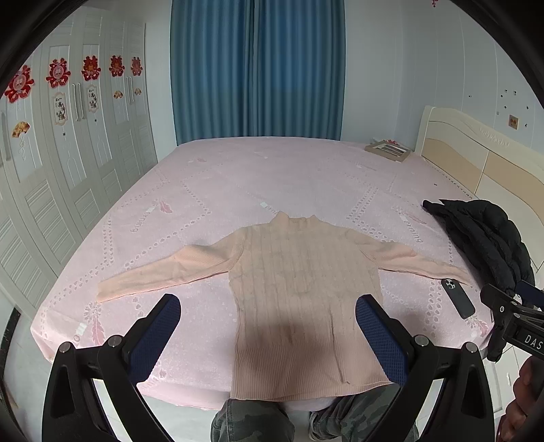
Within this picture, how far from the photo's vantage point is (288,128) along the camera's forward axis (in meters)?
2.060

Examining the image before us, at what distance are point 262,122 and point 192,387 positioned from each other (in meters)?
2.266

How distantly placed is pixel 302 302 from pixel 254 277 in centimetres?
12.5

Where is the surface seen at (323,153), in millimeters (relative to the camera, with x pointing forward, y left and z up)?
(1280, -365, 553)

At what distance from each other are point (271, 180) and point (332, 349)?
2.438ft

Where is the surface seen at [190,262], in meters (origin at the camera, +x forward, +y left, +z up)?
(0.512, 0.201, -0.066)

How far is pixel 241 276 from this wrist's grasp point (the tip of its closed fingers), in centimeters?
35.7

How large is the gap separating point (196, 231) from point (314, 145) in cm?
119.4

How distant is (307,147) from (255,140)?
0.412 metres

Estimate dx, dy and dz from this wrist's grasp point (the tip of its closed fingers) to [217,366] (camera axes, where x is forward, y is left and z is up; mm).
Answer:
(183, 90, -196)

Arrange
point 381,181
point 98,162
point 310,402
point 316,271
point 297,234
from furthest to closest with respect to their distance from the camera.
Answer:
point 98,162, point 381,181, point 297,234, point 316,271, point 310,402

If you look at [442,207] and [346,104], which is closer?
[442,207]

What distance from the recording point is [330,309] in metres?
0.401

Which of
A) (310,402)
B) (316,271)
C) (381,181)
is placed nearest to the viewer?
(310,402)

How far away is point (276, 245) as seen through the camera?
56.0cm

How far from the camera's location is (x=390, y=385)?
24.5 cm

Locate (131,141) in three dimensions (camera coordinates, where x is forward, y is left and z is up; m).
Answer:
(1.688, 1.438, 1.001)

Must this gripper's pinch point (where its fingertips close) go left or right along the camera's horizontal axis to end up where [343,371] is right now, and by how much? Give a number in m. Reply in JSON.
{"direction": "right", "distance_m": 0.130}

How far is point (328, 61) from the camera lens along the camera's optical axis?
5.022ft

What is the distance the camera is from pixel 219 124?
2.023 meters

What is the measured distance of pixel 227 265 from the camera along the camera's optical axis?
50.7cm

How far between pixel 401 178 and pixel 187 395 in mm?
1358

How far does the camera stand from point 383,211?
0.730m

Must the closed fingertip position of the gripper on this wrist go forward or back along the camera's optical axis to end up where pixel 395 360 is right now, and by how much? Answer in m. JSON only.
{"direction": "back", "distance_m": 0.067}

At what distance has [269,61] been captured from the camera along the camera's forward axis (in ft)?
5.122

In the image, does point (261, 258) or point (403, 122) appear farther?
point (403, 122)
